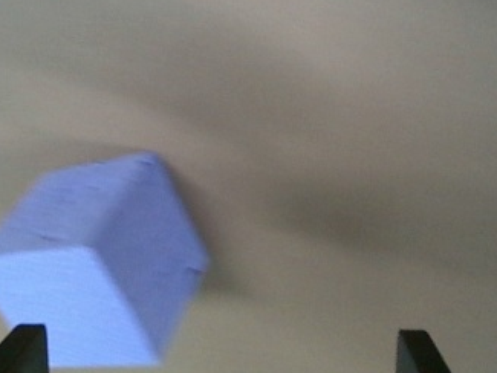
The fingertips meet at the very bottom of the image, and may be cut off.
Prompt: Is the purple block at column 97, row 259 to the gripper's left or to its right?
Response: That's left.

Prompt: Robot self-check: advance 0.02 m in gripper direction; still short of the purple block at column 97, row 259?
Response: Yes.

